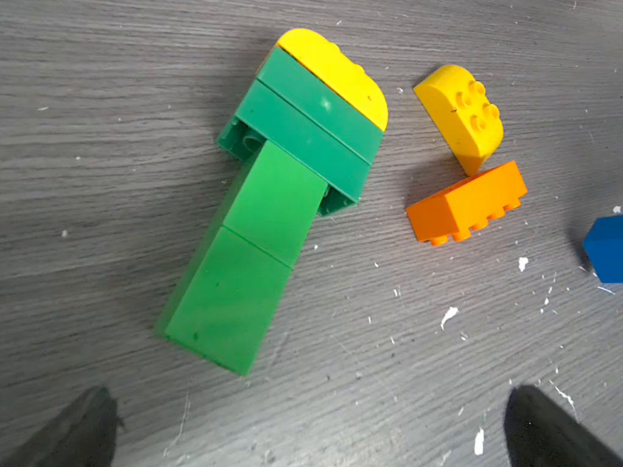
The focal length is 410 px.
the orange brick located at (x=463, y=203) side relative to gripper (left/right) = right
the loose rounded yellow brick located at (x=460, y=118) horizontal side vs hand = right
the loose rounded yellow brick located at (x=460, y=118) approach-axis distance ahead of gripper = 17 cm
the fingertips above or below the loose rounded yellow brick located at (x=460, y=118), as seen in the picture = below
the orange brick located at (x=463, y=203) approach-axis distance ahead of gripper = 12 cm
